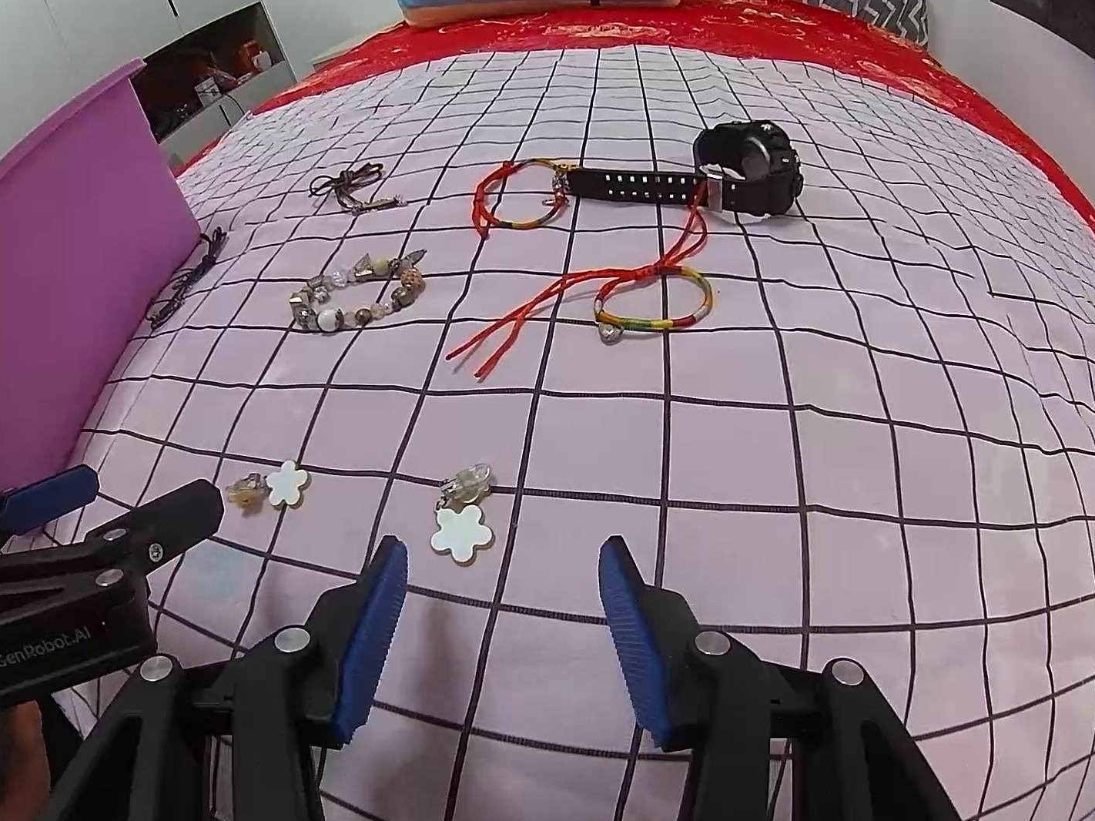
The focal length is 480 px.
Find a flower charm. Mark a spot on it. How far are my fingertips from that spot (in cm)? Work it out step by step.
Where the fingertips would meet: at (506, 572), depth ~ 12.9 cm
Flower charm: at (463, 533), depth ~ 15.1 cm
Ahead = object depth - fingertip depth = 15.1 - 12.9 = 2.2 cm
Right of the fingertips ~ -1.4 cm
Down from the fingertips ~ -0.7 cm
Distance = sqrt(ahead**2 + right**2 + down**2) = sqrt(2.2**2 + (-1.4)**2 + (-0.7)**2) = 2.7 cm
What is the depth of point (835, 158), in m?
0.247
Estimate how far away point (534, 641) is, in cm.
13.0
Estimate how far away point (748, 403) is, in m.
0.156
